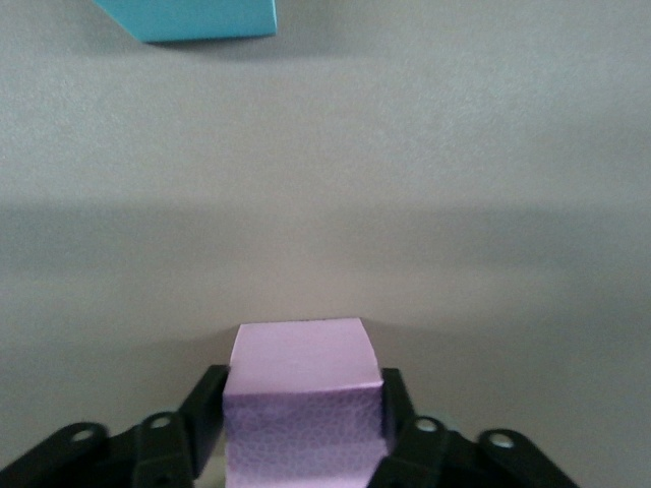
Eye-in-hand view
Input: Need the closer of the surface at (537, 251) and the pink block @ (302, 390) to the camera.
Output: Looks like the pink block @ (302, 390).
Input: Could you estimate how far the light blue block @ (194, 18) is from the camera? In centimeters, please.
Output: The light blue block @ (194, 18) sits about 14.9 centimeters away.
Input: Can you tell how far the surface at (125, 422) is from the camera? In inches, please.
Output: It's about 7.6 inches away.
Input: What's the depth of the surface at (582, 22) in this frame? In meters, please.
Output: That's 0.179 meters.
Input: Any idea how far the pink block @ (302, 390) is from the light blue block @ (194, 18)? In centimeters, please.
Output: Around 14.3 centimeters.
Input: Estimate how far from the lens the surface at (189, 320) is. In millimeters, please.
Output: 187 millimeters, roughly.
